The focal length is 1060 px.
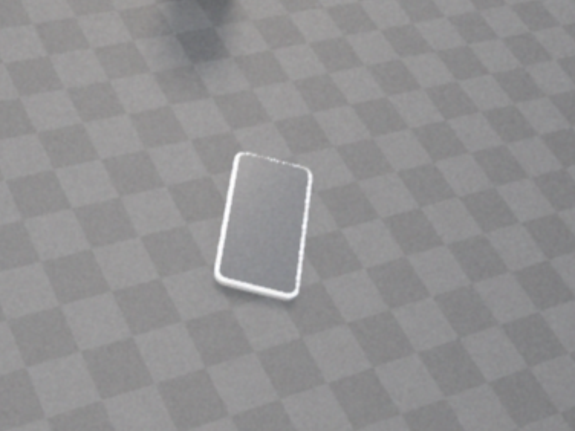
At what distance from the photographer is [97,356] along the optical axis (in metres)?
0.806

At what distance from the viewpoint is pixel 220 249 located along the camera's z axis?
0.892 metres

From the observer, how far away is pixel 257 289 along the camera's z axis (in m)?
0.879

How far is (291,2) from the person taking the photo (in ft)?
3.703

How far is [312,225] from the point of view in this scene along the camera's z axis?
3.107 ft

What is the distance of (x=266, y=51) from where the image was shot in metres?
1.072

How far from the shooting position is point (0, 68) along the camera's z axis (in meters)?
0.963
